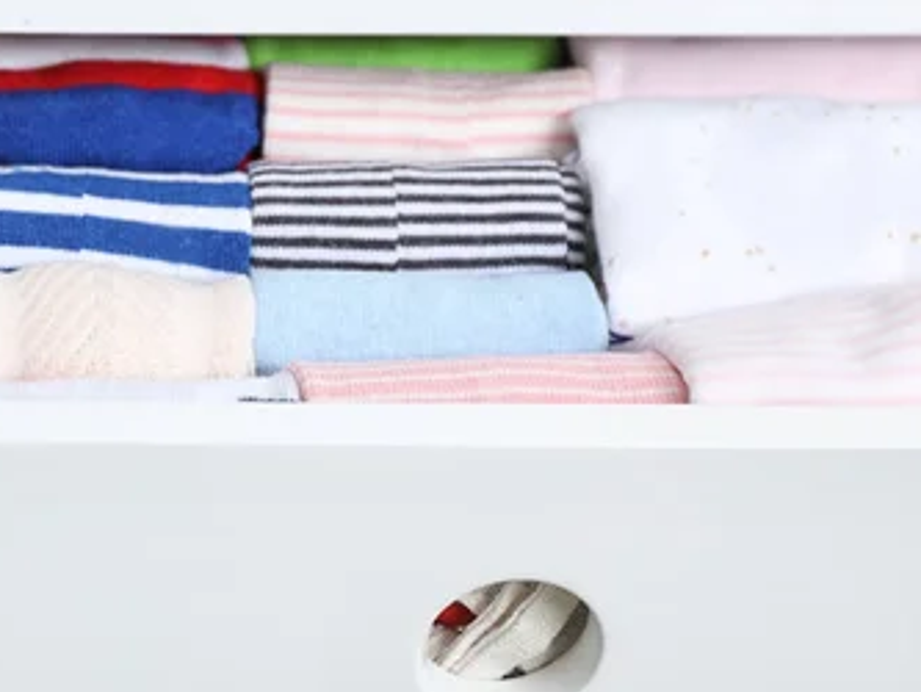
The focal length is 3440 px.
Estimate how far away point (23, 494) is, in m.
0.77
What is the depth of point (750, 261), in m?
0.89
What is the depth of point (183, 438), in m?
0.76
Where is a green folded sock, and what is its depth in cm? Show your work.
Location: (407, 53)
Edges: (247, 51), (562, 56)
Size in pixels = sqrt((562 - 247)^2 + (56 - 51)^2) = 315 px
Real size: about 8.6 cm
Distance = focal length * real size / size in pixels = 3440 * 8.6 / 315 = 93.9 cm
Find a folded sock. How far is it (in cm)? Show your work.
Location: (499, 380)
Edges: (300, 383), (681, 380)
Size in pixels = sqrt((681 - 300)^2 + (383 - 380)^2) = 381 px
Real size: about 9.4 cm
Distance = focal length * real size / size in pixels = 3440 * 9.4 / 381 = 84.9 cm
